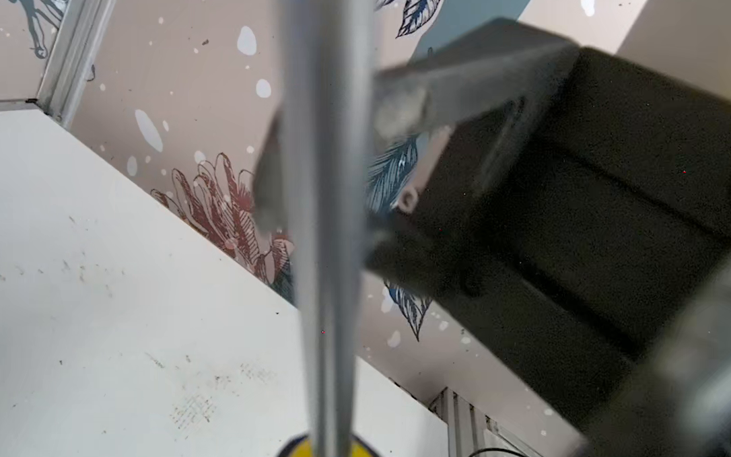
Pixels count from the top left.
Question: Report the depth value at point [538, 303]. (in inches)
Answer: 4.5 in

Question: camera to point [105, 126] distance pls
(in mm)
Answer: 677 mm

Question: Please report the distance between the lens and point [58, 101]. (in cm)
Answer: 65.7 cm

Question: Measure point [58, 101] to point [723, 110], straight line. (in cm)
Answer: 80.0 cm

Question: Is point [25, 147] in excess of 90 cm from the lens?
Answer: no

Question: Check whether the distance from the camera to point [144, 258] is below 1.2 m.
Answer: yes

